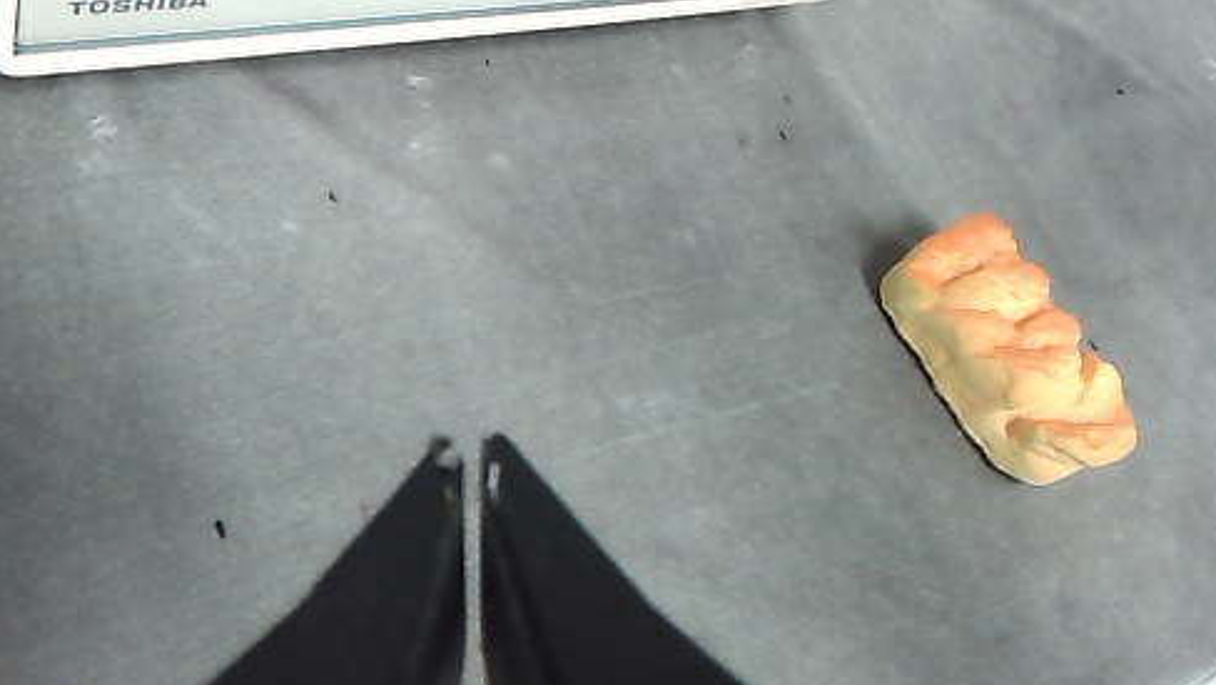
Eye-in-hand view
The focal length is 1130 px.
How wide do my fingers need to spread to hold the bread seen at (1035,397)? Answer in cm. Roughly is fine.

Approximately 6 centimetres

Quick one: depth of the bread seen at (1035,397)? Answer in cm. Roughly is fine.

Approximately 41 centimetres

